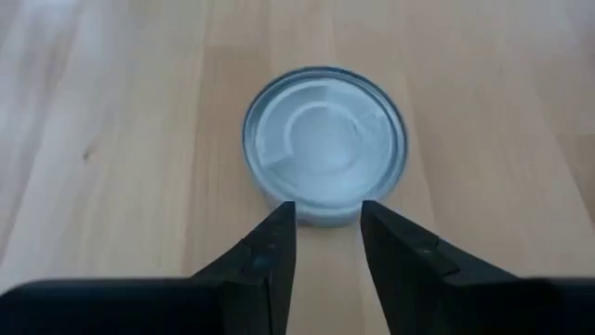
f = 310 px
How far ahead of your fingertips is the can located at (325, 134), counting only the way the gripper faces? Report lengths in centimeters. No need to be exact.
6cm
